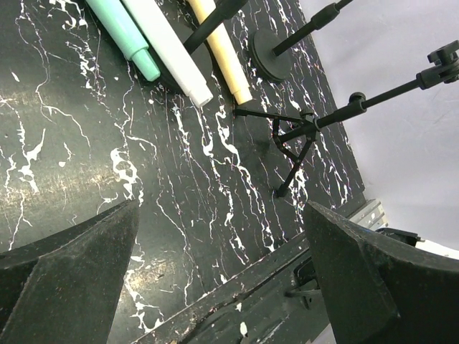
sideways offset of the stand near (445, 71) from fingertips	9.5 inches to the right
